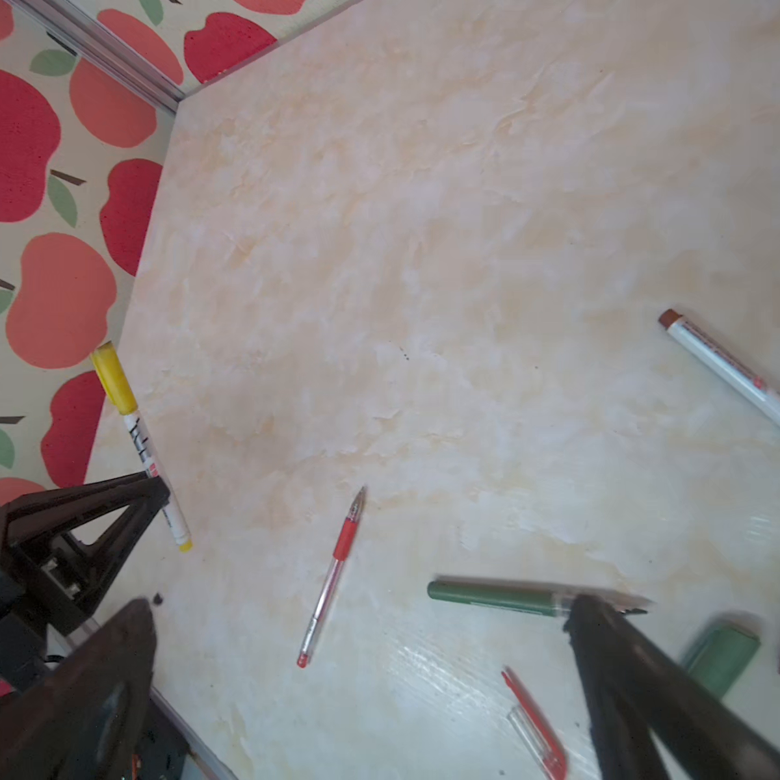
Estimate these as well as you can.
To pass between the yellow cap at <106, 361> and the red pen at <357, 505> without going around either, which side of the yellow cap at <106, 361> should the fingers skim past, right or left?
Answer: right
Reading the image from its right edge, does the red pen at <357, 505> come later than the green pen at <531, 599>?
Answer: yes
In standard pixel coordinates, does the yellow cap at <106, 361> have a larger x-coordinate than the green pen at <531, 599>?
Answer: no
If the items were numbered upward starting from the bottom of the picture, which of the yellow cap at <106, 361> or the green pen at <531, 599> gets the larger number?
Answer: the yellow cap
